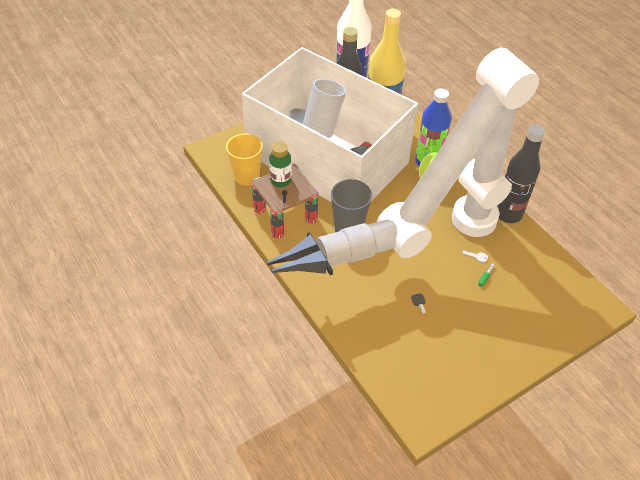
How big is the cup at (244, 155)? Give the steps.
Physical span ≈ 10.7 cm
Opposite edges: (244, 134), (244, 185)
Span in the image = 185 - 134 = 51 px
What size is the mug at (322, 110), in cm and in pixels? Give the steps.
Physical span ≈ 11.2 cm
Opposite edges: (316, 131), (332, 80)
Span in the image = √((332 - 316)² + (131 - 80)²) = 53 px
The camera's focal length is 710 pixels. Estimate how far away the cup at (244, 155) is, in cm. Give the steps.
Depth = focal length × physical span / span in the image = 710 × 10.7 / 51 = 149.0 cm
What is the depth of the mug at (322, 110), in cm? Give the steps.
Depth = focal length × physical span / span in the image = 710 × 11.2 / 53 = 150.0 cm
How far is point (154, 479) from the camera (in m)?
1.938
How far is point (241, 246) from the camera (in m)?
2.451
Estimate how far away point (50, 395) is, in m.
2.087
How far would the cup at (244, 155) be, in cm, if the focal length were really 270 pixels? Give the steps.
Depth = focal length × physical span / span in the image = 270 × 10.7 / 51 = 56.6 cm
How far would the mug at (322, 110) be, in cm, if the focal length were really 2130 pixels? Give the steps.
Depth = focal length × physical span / span in the image = 2130 × 11.2 / 53 = 450.1 cm
